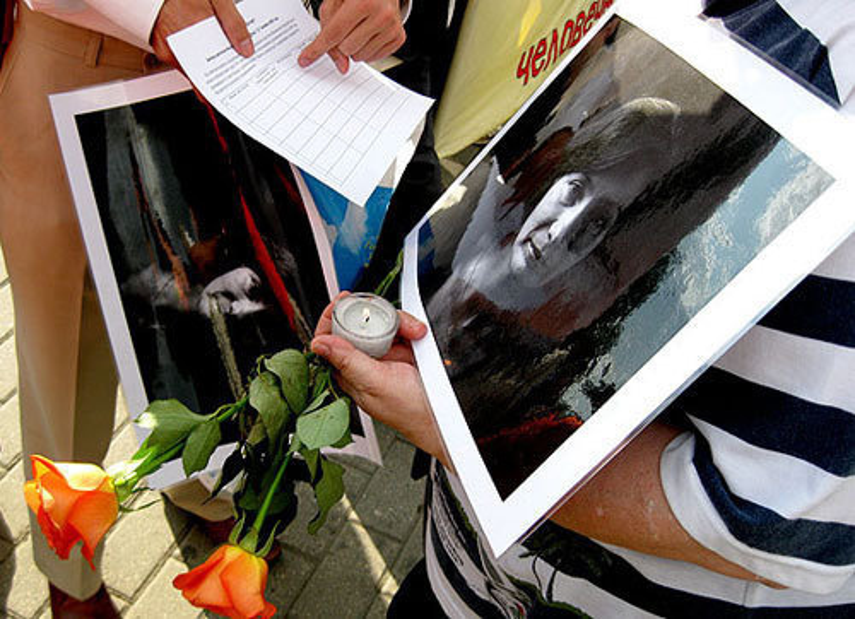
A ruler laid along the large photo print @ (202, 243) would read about forty-one centimetres.
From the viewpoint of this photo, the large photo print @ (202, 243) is one hundred eleven centimetres away.
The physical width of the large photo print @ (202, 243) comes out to twenty-nine centimetres.
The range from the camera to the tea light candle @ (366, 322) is ninety-five centimetres.
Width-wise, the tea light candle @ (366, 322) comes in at five centimetres.
